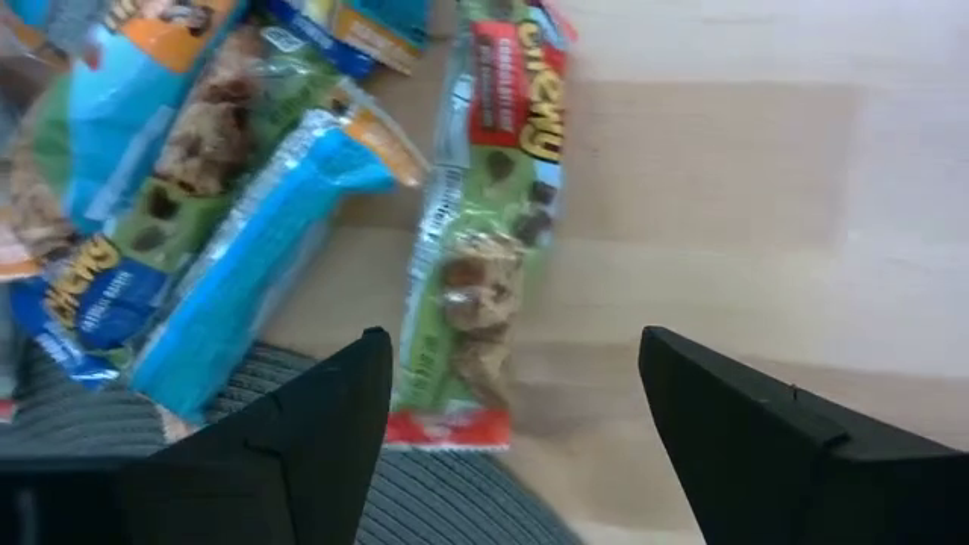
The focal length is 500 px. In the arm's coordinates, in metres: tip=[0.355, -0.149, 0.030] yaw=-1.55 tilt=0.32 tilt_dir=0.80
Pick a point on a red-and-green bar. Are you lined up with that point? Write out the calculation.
Red-and-green bar: at (477, 280)
Going straight down, the gripper lands at: (546, 314)
Gap right in the picture ≈ -0.017 m
Gap up in the picture ≈ 0.012 m
Picture right, in the arm's axes = (cos(yaw), sin(yaw)) = (cos(-1.55), sin(-1.55)) = (0.021, -1.000)
Picture up, in the arm's axes = (-sin(yaw), cos(yaw)) = (1.000, 0.021)
Move = gap right · picture right + gap up · picture up = -0.017 · (0.021, -1.000) + 0.012 · (1.000, 0.021) = (0.012, 0.017) m
Goal = tip + move = (0.355, -0.149) + (0.012, 0.017) = (0.367, -0.132) m
Length of the move = √(0.012² + 0.017²) = 0.021 m
Lined up (within 0.02 m)? 0.021 ≥ 0.02, so no
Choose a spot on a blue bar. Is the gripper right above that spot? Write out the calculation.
Blue bar: at (259, 264)
Going straight down, the gripper lands at: (546, 314)
Gap right in the picture ≈ -0.075 m
Gap up in the picture ≈ 0.016 m
Picture right, in the arm's axes = (cos(yaw), sin(yaw)) = (cos(-1.55), sin(-1.55)) = (0.021, -1.000)
Picture up, in the arm's axes = (-sin(yaw), cos(yaw)) = (1.000, 0.021)
Move = gap right · picture right + gap up · picture up = -0.075 · (0.021, -1.000) + 0.016 · (1.000, 0.021) = (0.014, 0.075) m
Goal = tip + move = (0.355, -0.149) + (0.014, 0.075) = (0.369, -0.074) m
Length of the move = √(0.014² + 0.075²) = 0.076 m
Lined up (within 0.02 m)? 0.076 ≥ 0.02, so no
